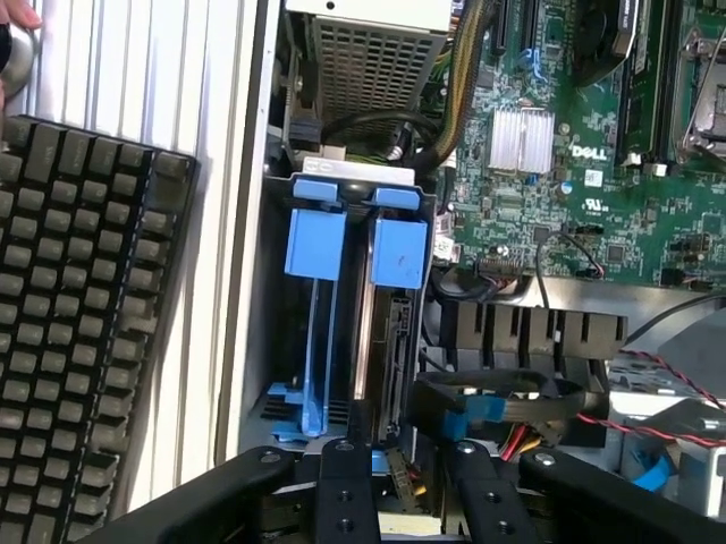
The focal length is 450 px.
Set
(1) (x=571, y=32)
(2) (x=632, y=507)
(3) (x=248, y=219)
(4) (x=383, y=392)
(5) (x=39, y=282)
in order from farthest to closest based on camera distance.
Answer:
(1) (x=571, y=32), (5) (x=39, y=282), (4) (x=383, y=392), (3) (x=248, y=219), (2) (x=632, y=507)

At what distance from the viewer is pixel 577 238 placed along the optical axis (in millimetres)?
326

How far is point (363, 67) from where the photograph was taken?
0.666ft

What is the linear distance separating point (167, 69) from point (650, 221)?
37.5 cm

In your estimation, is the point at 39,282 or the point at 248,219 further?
the point at 39,282

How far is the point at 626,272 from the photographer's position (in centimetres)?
32.9

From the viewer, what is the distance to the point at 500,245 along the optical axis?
32.0 centimetres

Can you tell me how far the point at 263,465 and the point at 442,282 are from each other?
0.241 m

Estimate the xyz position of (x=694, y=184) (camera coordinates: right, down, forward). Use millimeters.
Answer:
(249, -70, 331)

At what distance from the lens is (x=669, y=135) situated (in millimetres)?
320

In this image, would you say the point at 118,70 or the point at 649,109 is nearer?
the point at 649,109

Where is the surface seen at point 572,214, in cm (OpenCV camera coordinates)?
(15.4, -4.6, 32.5)

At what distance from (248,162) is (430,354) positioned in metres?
0.139

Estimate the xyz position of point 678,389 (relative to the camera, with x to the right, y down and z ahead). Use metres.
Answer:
(0.189, 0.067, 0.264)

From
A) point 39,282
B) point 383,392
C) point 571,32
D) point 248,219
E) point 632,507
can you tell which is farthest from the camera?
point 571,32

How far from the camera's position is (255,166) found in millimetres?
161

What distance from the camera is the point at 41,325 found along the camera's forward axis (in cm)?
29.2

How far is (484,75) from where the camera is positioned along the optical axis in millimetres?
318

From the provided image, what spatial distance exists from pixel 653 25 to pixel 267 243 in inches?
12.16

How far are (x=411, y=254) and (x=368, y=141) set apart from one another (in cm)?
16.4

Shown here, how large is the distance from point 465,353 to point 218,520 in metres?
0.180

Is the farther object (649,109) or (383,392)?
(649,109)

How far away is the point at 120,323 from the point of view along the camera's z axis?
302mm
